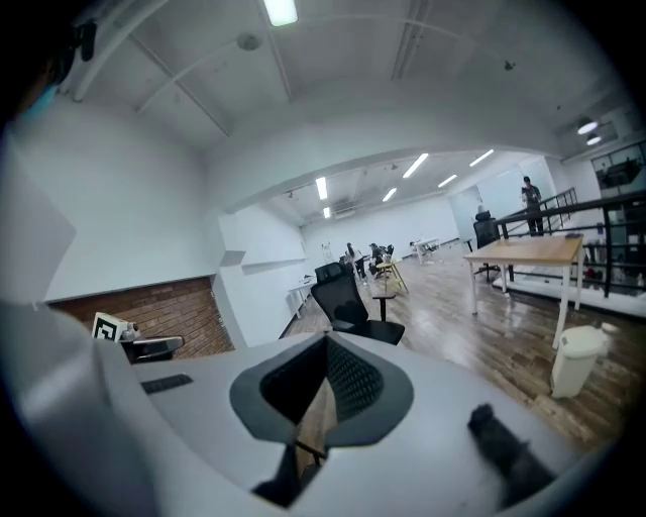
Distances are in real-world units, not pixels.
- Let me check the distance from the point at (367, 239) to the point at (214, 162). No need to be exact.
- 17 feet
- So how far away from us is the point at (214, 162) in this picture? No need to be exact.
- 5 feet
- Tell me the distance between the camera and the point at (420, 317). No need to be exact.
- 7 feet
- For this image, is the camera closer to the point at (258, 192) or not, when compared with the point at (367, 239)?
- yes
